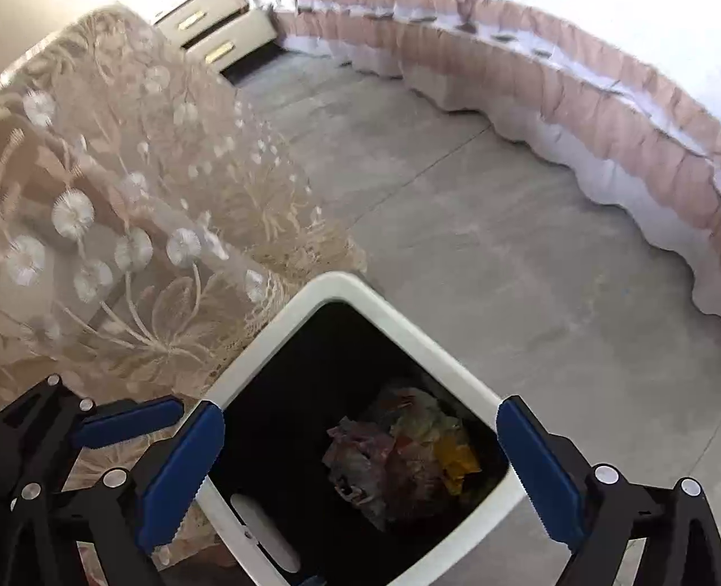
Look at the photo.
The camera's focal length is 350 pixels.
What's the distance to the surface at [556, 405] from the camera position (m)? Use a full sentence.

From the lens, the surface at [556, 405] is about 0.411 m away.

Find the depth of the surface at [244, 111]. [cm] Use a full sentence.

The distance from the camera to the surface at [244, 111] is 31.8 cm.

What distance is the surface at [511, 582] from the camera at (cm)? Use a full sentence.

From the lens, the surface at [511, 582] is about 32.0 cm away.

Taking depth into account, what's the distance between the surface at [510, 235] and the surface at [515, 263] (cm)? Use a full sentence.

The vector from the surface at [510, 235] to the surface at [515, 263] has a length of 5.5 cm.

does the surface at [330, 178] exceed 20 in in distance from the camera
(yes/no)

yes

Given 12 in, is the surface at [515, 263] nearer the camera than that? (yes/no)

no

